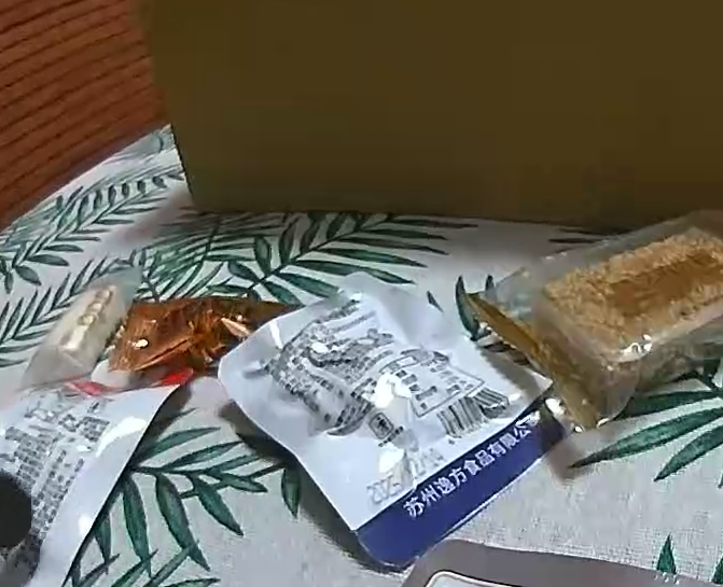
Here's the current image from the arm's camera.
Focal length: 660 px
Input: Now find how far the spot at pixel (671, 450) is from the spot at pixel (427, 434).
[A] 26.2cm
[B] 16.0cm
[C] 6.0cm
[D] 9.8cm
Output: C
Input: Tell me the distance from the viewpoint to the spot at pixel (423, 227).
[A] 13.4cm
[B] 54.7cm
[C] 27.0cm
[D] 110.5cm
Output: C
Input: Say the depth of the spot at pixel (427, 434).
[A] 15.2cm
[B] 7.4cm
[C] 1.8cm
[D] 3.6cm
Output: A
Input: How far does the camera sit from the spot at pixel (671, 450)?
[A] 14.4cm
[B] 25.2cm
Output: A
Input: Work out whether the spot at pixel (58, 485) or the spot at pixel (441, 35) is the more distant one.
[A] the spot at pixel (58, 485)
[B] the spot at pixel (441, 35)
Output: B
Input: Estimate depth: the spot at pixel (254, 541).
[A] 14.9cm
[B] 9.8cm
[C] 34.4cm
[D] 22.6cm
Output: A
Input: Estimate how far from the lens the spot at pixel (254, 117) is.
[A] 16.8cm
[B] 29.0cm
Output: B
